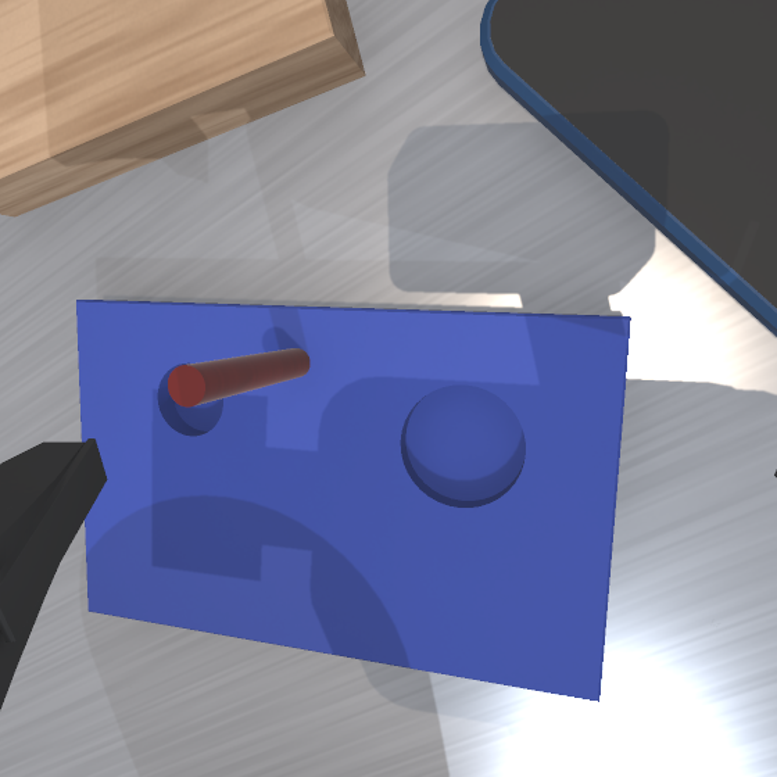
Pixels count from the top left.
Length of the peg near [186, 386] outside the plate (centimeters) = 4 cm
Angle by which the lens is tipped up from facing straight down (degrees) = 16°
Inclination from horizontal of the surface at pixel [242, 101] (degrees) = 90°
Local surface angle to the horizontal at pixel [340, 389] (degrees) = 0°
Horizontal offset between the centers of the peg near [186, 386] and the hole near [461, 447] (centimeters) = 4 cm
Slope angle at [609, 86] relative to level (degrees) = 0°
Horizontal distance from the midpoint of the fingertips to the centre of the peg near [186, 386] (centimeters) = 4 cm
